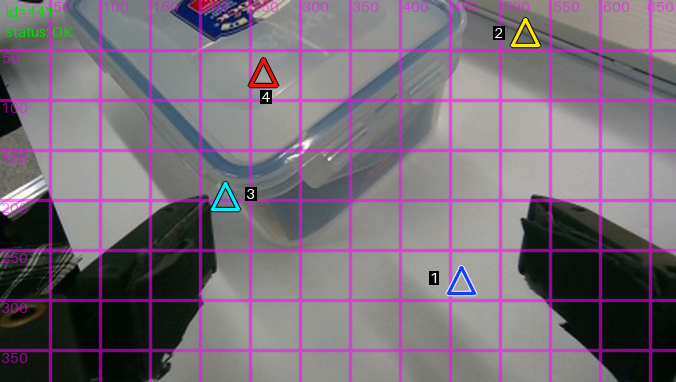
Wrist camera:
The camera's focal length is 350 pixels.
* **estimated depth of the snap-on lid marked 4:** 14 cm
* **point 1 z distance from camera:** 15 cm
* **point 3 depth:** 19 cm
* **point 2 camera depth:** 23 cm
